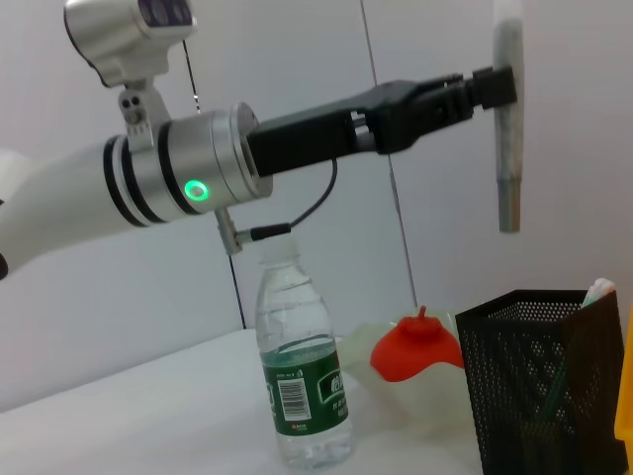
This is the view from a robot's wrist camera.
Going by depth from the camera, is the spot at [430, 309] the nearer one relative to the spot at [606, 459]? Answer yes or no.
Answer:
no
Is the spot at [535, 361] set back farther from the camera than the spot at [288, 177]? Answer yes or no.
Answer:
no
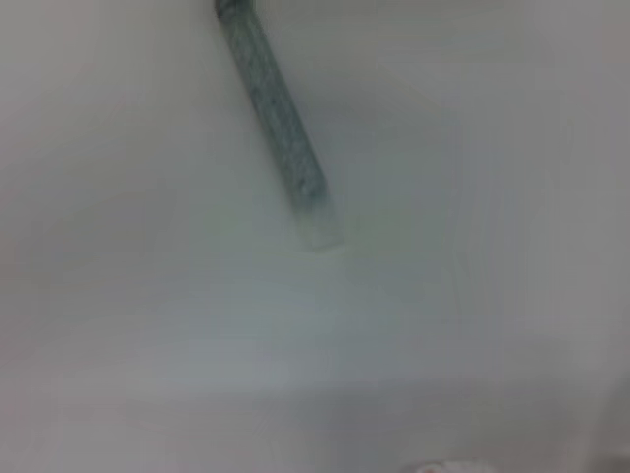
Going by depth from the camera, is the spot at [566, 26] the nearer one relative to the spot at [74, 186]? Answer yes or no.
Answer:
no
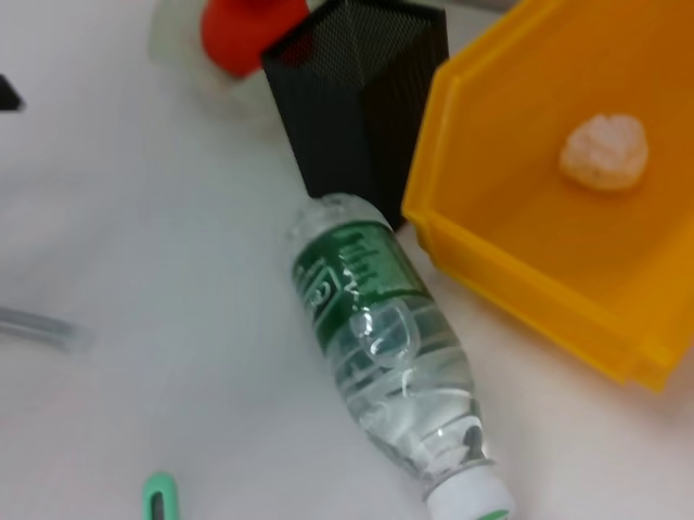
Going by depth from the camera, is the spot at [532, 366] the nearer one relative to the spot at [155, 41]? Answer yes or no.
Answer:
yes
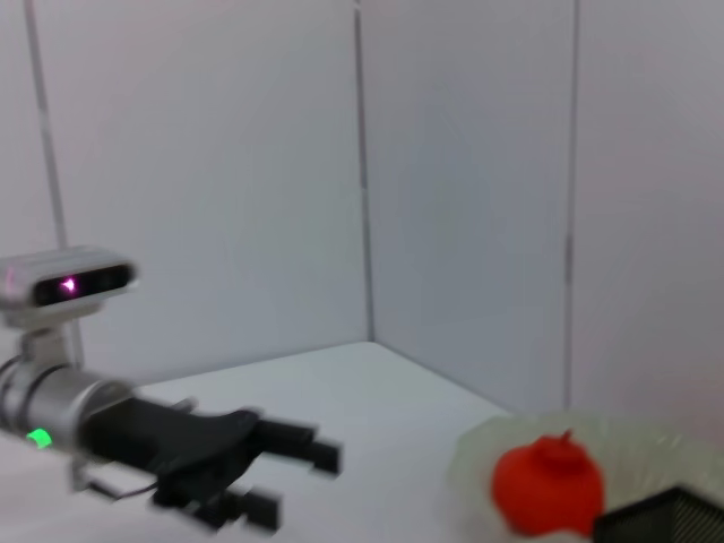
Going by depth from the camera, is the plate seen at [475, 464] the nearer one relative to the spot at [190, 494]? Answer yes or no.
Answer:
no
